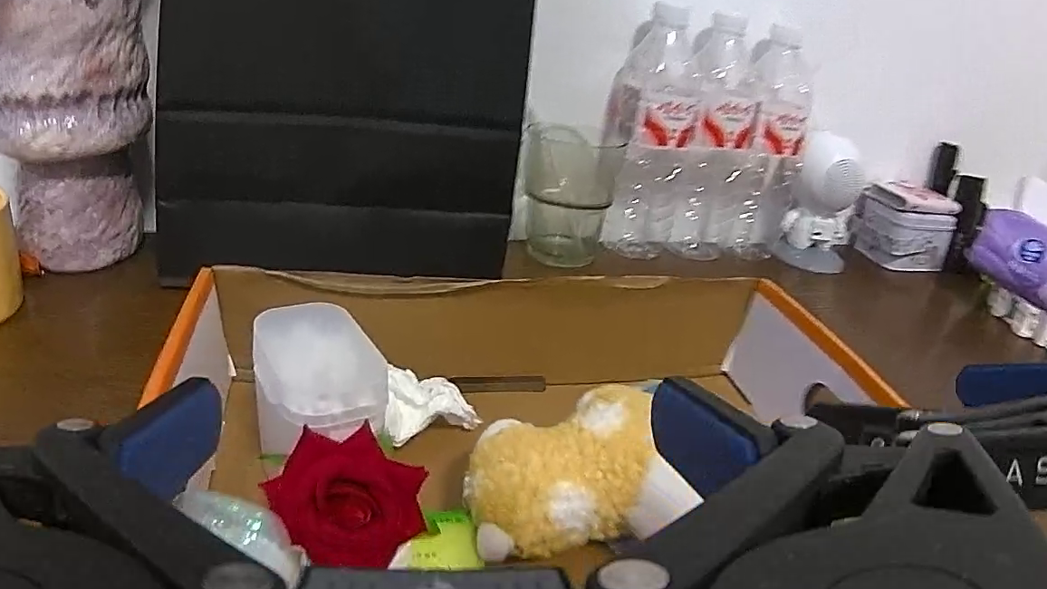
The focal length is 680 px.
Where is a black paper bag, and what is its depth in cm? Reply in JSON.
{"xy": [347, 45], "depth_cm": 43.9}
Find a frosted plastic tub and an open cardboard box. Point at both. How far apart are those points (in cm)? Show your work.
Frosted plastic tub: pixel (311, 371), depth ≈ 25.1 cm
Open cardboard box: pixel (487, 313), depth ≈ 37.2 cm
Offset in the image plane ≈ 7.6 cm
Depth offset = 37.2 - 25.1 = 12.1 cm
Total distance = √(offset in the image plane² + depth offset²) = √(7.6² + 12.1²) = 14.3 cm
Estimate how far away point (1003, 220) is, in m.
0.512
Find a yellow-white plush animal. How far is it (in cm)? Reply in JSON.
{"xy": [564, 485], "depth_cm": 24.8}
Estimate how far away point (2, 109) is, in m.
0.408
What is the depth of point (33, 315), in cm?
40.5
